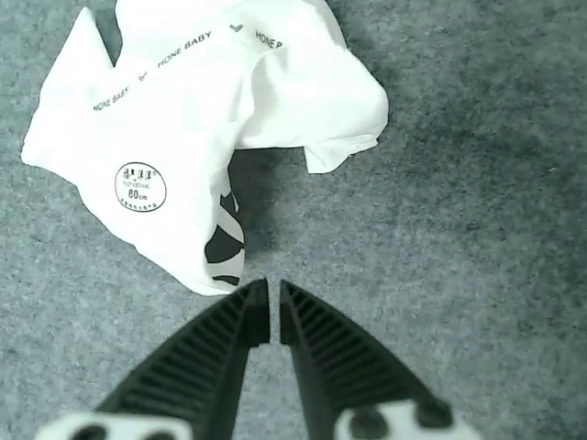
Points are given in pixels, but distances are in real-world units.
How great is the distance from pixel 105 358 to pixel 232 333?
208 mm

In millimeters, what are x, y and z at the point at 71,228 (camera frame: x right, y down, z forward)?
(-141, 5, 265)

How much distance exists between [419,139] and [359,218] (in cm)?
5.5

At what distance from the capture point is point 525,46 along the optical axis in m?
0.218

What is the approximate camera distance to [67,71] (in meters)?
0.230

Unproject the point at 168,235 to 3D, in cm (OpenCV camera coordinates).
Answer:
(-5.3, 0.6, 18.0)

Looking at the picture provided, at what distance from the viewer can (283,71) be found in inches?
7.37

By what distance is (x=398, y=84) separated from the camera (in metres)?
0.228

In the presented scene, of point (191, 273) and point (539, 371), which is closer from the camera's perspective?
point (191, 273)

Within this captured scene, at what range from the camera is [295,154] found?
0.788 ft

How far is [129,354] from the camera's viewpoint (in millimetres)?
270

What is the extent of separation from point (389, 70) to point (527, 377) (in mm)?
191

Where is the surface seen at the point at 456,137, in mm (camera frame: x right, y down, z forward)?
(90, -45, 227)

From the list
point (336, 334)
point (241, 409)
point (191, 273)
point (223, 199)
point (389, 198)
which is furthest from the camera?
point (241, 409)

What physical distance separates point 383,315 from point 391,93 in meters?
0.128

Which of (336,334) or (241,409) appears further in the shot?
(241,409)

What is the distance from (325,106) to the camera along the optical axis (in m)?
0.198

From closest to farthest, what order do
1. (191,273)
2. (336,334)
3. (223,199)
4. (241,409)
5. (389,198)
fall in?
1. (336,334)
2. (191,273)
3. (223,199)
4. (389,198)
5. (241,409)

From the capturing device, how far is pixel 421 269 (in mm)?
239

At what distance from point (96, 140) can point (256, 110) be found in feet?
0.254

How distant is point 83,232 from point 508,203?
0.835ft

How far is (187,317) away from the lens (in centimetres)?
26.2

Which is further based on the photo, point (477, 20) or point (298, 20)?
point (477, 20)
